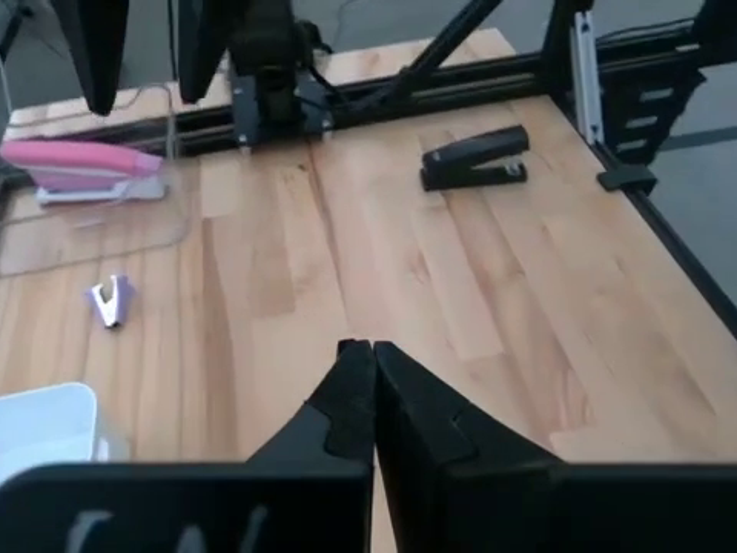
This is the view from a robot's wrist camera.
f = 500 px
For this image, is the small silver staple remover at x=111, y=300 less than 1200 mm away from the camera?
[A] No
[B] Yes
B
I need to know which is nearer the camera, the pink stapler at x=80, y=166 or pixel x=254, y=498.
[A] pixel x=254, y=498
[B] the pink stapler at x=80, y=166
A
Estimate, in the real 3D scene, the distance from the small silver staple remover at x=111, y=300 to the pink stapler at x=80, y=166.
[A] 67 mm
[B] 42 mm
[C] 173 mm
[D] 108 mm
C
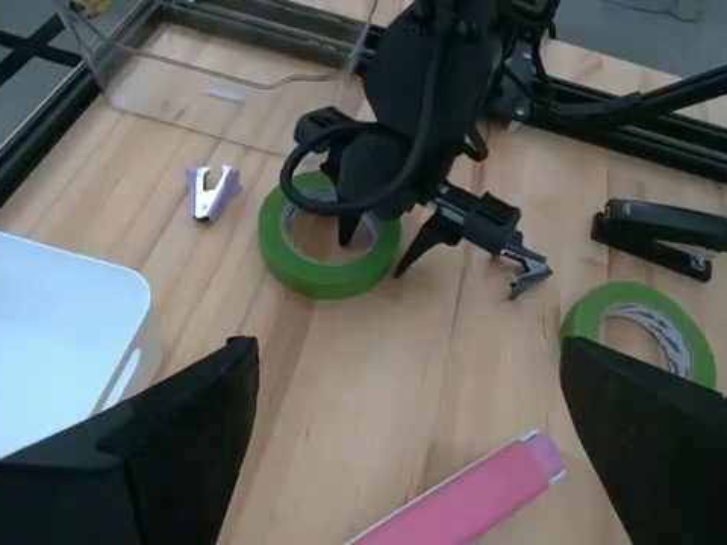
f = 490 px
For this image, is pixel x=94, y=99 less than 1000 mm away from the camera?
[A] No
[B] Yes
B
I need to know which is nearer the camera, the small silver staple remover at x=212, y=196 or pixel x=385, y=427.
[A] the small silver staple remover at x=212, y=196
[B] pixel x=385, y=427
B
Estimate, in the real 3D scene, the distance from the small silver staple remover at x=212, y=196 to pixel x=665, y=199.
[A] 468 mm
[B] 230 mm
A
